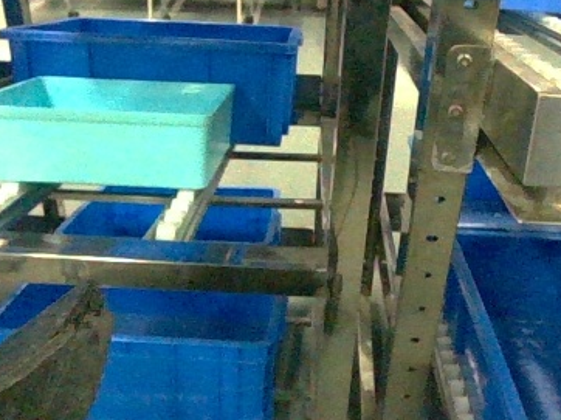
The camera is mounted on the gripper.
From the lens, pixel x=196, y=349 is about 91.5 centimetres away.
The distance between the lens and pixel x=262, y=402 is 95.4 centimetres.
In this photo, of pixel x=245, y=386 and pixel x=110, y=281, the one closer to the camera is pixel x=110, y=281.
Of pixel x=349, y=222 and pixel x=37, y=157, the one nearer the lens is pixel x=349, y=222.
